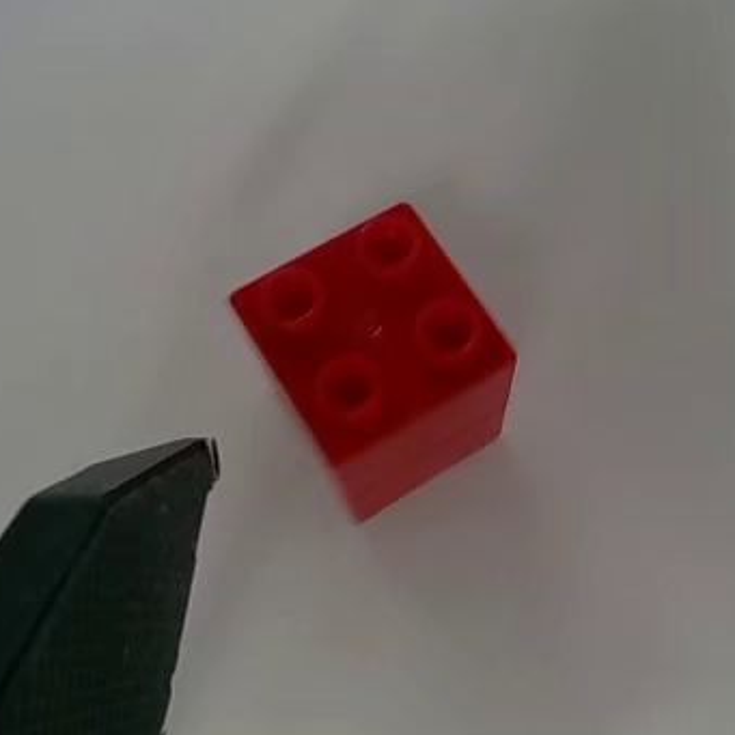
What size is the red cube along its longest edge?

41 millimeters.

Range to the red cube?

119 millimeters.

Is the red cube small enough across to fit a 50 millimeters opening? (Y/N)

Y.

